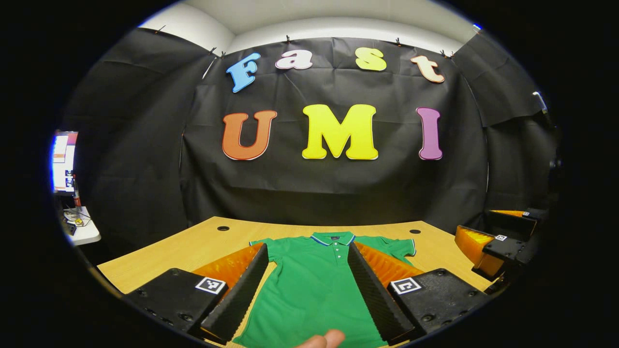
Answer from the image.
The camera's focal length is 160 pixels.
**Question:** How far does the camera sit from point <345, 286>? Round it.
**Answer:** 26 cm

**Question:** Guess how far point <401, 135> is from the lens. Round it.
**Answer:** 60 cm

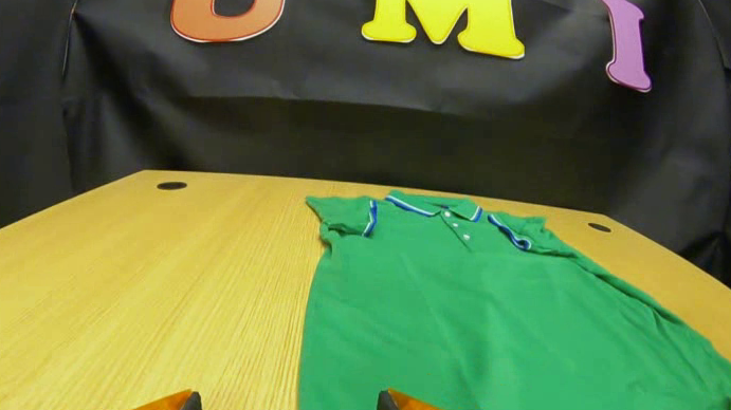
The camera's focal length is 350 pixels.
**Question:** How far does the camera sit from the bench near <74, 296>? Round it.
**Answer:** 19 cm

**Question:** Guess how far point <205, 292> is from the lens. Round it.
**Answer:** 25 cm

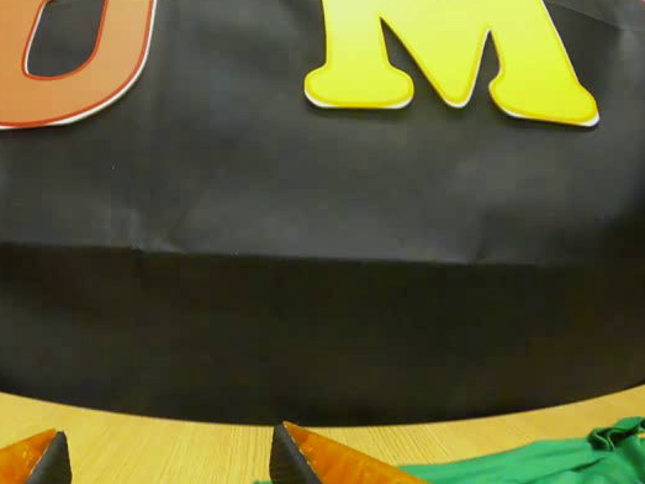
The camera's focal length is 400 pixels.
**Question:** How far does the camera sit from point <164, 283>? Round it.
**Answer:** 35 cm

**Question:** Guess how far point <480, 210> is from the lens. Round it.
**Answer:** 40 cm

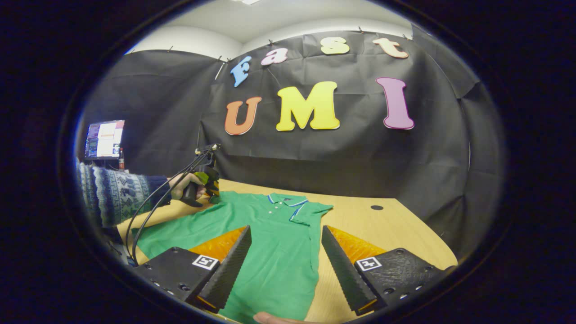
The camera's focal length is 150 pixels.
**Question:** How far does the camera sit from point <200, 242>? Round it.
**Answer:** 26 cm

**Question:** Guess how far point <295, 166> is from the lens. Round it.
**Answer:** 73 cm

